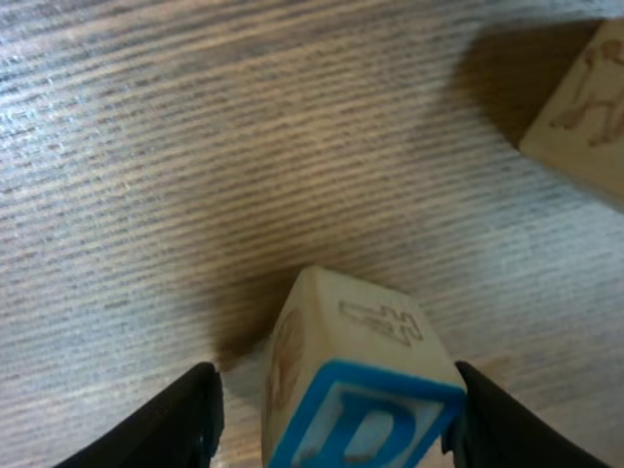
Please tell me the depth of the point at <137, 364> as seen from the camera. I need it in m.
0.101m.
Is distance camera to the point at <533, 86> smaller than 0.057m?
No.
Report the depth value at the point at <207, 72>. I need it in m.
0.076m.
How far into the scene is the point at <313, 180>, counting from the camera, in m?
0.087m.
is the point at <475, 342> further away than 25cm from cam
No.
